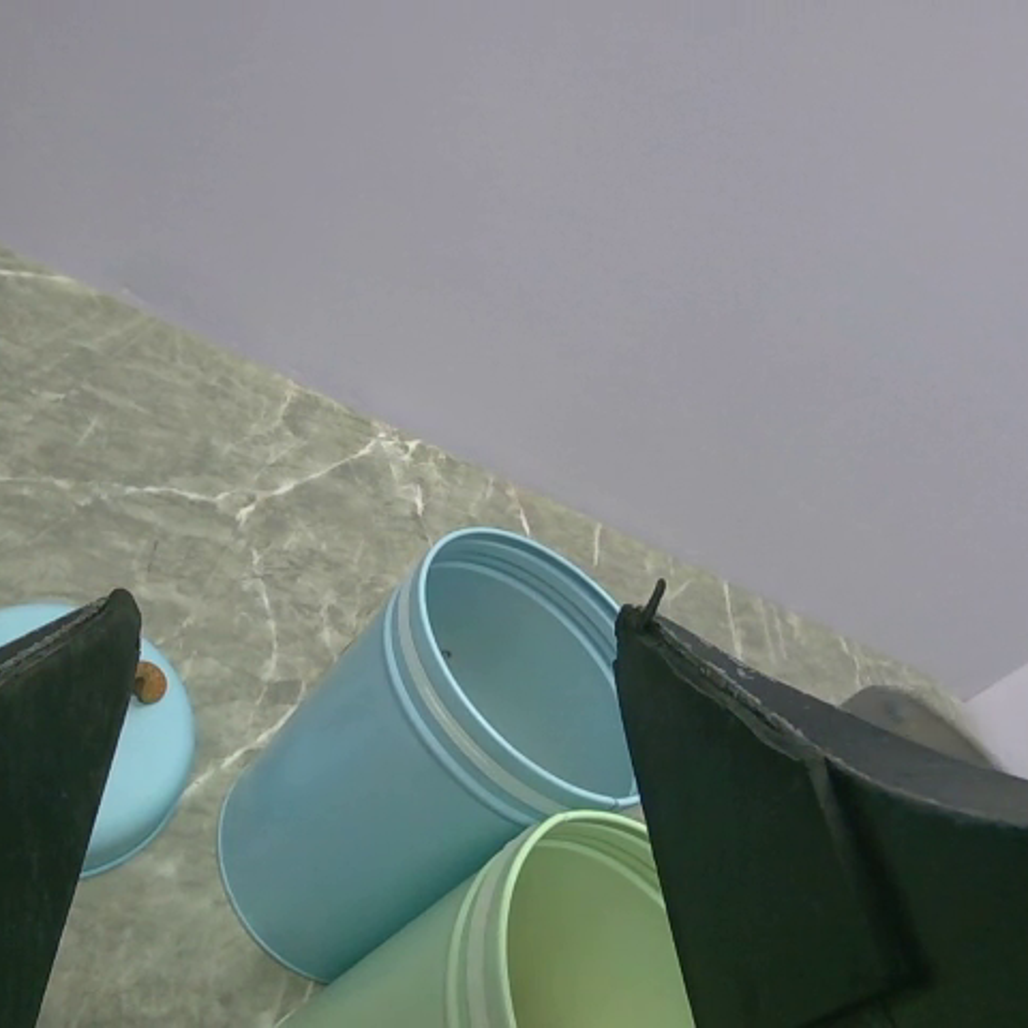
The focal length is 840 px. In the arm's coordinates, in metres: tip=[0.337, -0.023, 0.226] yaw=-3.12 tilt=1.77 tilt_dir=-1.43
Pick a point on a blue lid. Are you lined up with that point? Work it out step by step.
Blue lid: pixel (148, 769)
Spot straight below the gripper: below the image
Offset right in the image ≈ 0.004 m
Offset up in the image ≈ 0.087 m
Image right, in the arm's axes = (cos(yaw), sin(yaw)) = (cos(-3.12), sin(-3.12)) = (-1.000, -0.022)
Image up, in the arm's axes = (-sin(yaw), cos(yaw)) = (0.022, -1.000)
Move = offset right × image right + offset up × image up = 0.004 × (-1.000, -0.022) + 0.087 × (0.022, -1.000) = (-0.002, -0.087) m
New position = tip + move = (0.337, -0.023) + (-0.002, -0.087) = (0.335, -0.110) m
Distance to move = √((-0.002)² + (-0.087)²) = 0.087 m
Lined up (within 0.02 m)? 0.087 ≥ 0.02, so no
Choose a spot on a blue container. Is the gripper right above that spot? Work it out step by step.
Blue container: pixel (463, 722)
Spot straight below the gripper: below the image
Offset right in the image ≈ 0.063 m
Offset up in the image ≈ 0.048 m
Image right, in the arm's axes = (cos(yaw), sin(yaw)) = (cos(-3.12), sin(-3.12)) = (-1.000, -0.022)
Image up, in the arm's axes = (-sin(yaw), cos(yaw)) = (0.022, -1.000)
Move = offset right × image right + offset up × image up = 0.063 × (-1.000, -0.022) + 0.048 × (0.022, -1.000) = (-0.062, -0.049) m
New position = tip + move = (0.337, -0.023) + (-0.062, -0.049) = (0.275, -0.072) m
Distance to move = √((-0.062)² + (-0.049)²) = 0.079 m
Lined up (within 0.02 m)? 0.079 ≥ 0.02, so no
